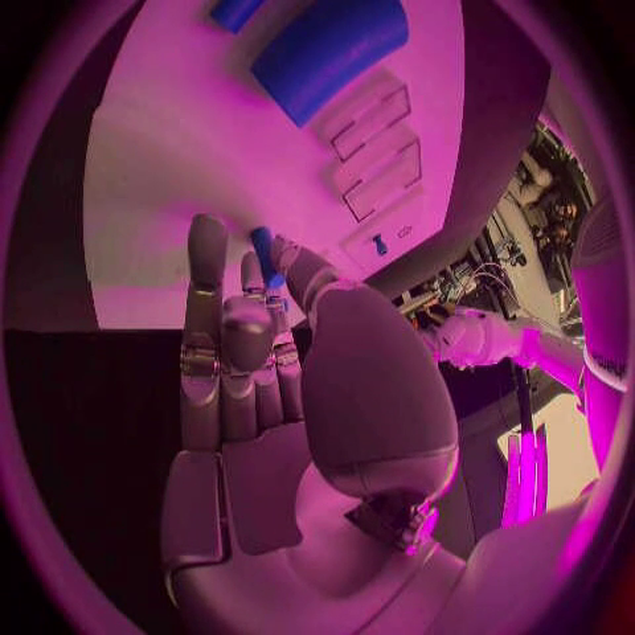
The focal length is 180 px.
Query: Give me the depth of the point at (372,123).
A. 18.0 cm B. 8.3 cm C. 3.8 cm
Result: B
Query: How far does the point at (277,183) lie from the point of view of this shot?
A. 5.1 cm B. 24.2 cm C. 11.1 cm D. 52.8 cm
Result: C
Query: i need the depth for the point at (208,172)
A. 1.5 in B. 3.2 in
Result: B
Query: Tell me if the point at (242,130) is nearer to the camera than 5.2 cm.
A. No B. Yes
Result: A
